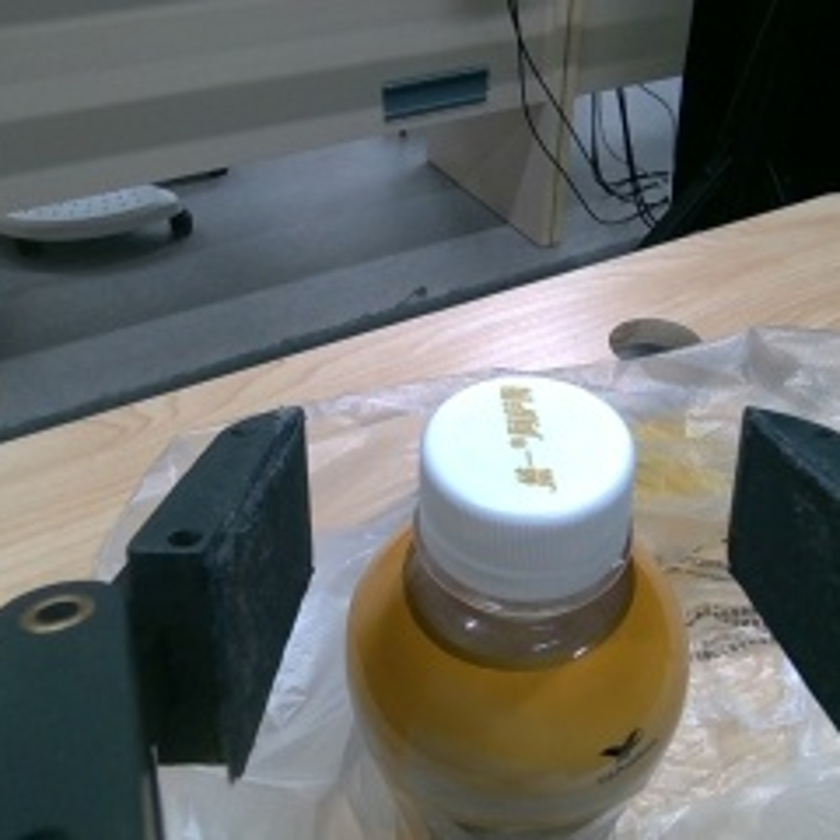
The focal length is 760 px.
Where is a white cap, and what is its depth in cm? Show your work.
Pixel: (526, 446)
Endpoints: (525, 379), (525, 600)
Size in the image = 600 - 379 = 221 px
Physical size ≈ 3.1 cm
Depth = focal length · physical size / size in the image = 760 · 3.1 / 221 = 10.7 cm
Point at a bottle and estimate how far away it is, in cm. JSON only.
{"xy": [516, 621], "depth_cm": 10.5}
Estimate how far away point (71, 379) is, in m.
1.359
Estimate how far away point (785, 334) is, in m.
0.251
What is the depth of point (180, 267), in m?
1.649
